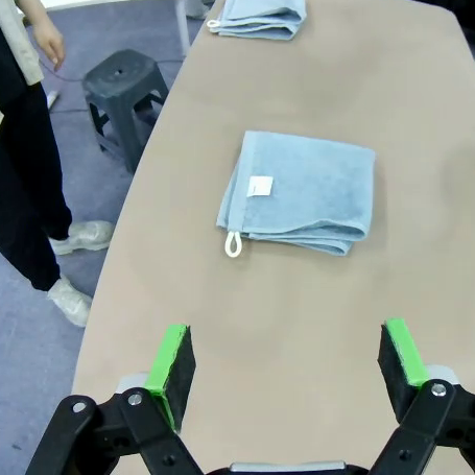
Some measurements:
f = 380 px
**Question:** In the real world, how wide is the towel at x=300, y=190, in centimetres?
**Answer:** 19.7 centimetres

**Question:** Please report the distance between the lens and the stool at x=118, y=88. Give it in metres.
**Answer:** 1.240 metres

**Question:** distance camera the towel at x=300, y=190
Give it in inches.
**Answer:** 20.1 inches

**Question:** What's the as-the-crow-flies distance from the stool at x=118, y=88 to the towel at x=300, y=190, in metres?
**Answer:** 1.081 metres

